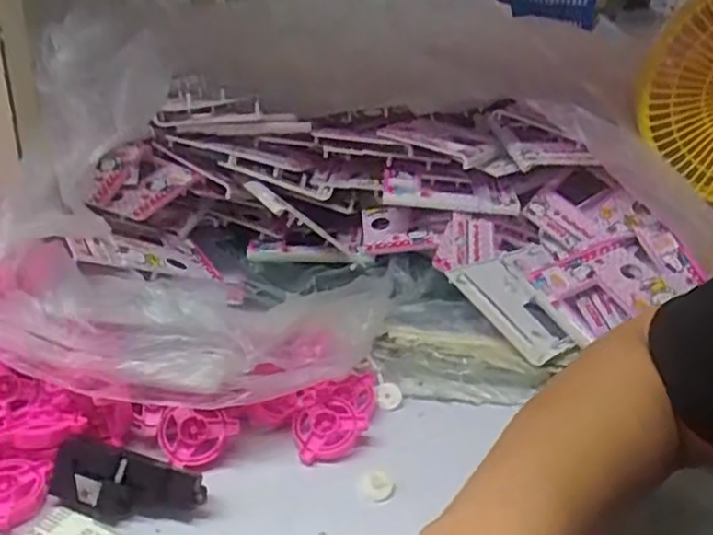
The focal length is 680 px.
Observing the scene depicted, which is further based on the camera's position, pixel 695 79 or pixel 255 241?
pixel 255 241

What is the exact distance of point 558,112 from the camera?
26.00 inches

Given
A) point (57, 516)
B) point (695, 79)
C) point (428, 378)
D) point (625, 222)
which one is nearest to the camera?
point (57, 516)

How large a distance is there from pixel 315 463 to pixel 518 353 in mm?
216

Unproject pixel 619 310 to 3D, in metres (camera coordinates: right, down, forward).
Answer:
(0.243, 0.040, 0.630)

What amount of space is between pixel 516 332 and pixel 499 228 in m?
0.150

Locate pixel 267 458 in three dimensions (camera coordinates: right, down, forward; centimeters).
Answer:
(-6.5, 13.8, 49.0)

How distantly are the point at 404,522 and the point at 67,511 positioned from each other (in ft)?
0.708

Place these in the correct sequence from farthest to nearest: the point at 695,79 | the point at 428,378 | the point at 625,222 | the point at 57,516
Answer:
the point at 625,222
the point at 695,79
the point at 428,378
the point at 57,516

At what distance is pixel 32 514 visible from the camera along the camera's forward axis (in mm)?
426

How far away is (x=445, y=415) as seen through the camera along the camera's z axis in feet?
1.779

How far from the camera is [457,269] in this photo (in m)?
0.633

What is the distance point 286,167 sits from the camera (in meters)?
0.729

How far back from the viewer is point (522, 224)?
0.725 metres

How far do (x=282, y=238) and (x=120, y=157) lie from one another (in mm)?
192

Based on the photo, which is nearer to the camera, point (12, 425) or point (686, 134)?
point (12, 425)

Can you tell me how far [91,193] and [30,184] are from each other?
0.190ft

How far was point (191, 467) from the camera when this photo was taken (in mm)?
468

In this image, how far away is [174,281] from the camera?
595 mm

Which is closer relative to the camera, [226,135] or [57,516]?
[57,516]

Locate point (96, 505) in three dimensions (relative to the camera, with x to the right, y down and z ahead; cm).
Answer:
(-16.5, 15.0, 42.8)

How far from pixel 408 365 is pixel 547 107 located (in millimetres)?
287

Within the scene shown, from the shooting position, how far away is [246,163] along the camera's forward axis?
715 mm
